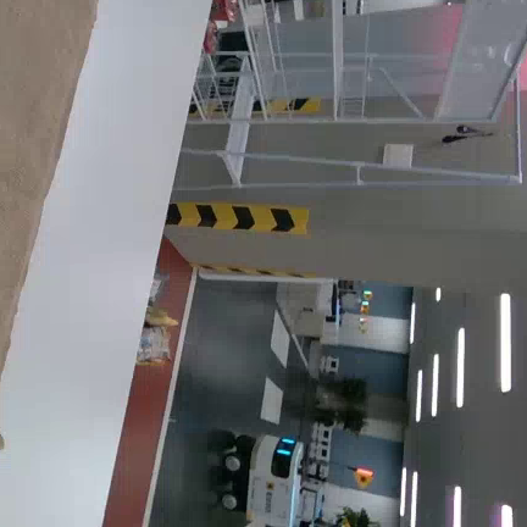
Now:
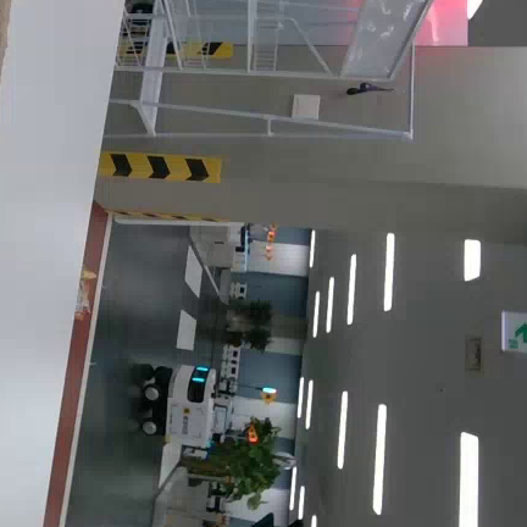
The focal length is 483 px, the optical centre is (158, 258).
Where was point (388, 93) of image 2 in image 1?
[490, 139]
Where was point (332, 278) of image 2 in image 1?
[436, 355]
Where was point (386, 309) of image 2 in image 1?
[504, 389]
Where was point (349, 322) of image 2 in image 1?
[459, 404]
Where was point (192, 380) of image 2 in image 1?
[276, 452]
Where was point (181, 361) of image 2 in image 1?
[265, 432]
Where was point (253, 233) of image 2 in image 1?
[345, 304]
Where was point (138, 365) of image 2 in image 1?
[218, 430]
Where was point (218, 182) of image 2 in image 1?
[305, 233]
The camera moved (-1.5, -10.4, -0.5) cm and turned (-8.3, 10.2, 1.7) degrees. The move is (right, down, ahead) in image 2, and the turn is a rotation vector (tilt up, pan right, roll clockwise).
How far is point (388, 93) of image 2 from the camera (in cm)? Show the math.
Same point in image 1: (490, 139)
Lens distortion: too large to triangulate
Depth ≈ 216.3 cm
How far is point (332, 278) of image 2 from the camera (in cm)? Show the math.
Same point in image 1: (436, 355)
Lens distortion: small
With the camera's turn undone = (436, 355) rotated by (8.3, -10.2, -1.7) degrees = (329, 273)
Parallax in y = 273 - 278 = -5 px, too small to triangulate
Depth ≈ 982.6 cm
